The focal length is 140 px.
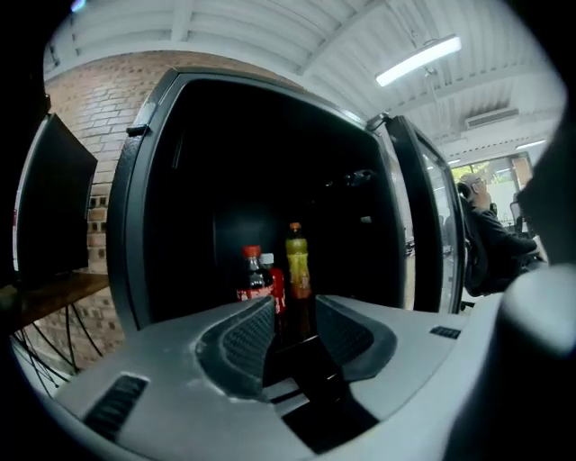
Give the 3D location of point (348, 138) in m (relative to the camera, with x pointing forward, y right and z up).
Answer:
(0.211, 0.108, 0.168)

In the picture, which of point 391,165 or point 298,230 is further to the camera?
point 298,230

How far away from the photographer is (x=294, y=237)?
37.1 centimetres

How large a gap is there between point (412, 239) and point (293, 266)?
0.275m

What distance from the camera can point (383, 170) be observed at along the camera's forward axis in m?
0.213

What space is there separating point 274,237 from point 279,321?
0.248 m

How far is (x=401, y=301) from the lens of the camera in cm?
18.8

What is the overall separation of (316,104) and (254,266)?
0.267m

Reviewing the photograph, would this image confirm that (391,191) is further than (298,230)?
No

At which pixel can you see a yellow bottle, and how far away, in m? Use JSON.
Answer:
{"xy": [299, 260], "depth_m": 0.355}

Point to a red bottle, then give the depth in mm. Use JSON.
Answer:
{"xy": [276, 286], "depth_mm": 283}

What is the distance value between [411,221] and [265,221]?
37.5 centimetres

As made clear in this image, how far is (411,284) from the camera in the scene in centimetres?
18.8

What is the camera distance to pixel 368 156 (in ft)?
0.748

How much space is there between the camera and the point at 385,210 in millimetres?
215

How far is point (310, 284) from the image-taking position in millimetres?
381

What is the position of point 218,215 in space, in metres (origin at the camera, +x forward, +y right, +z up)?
(0.367, -0.209, 0.039)

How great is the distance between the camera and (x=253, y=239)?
0.409 m
